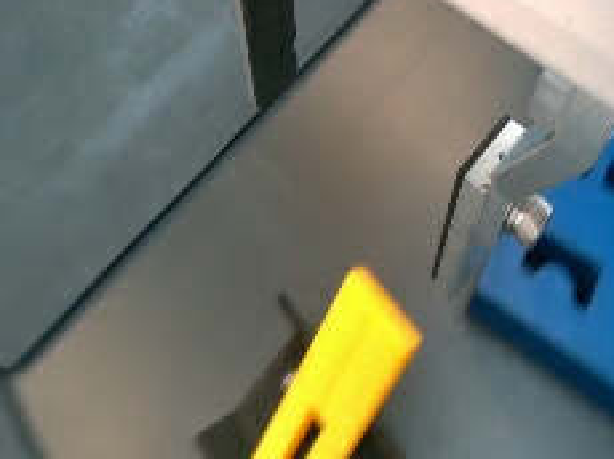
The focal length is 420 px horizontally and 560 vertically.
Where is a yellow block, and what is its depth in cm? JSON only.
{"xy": [364, 342], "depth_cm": 25.8}
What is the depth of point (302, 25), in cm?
44.2
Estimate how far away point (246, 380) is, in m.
0.361
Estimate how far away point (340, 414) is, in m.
0.269
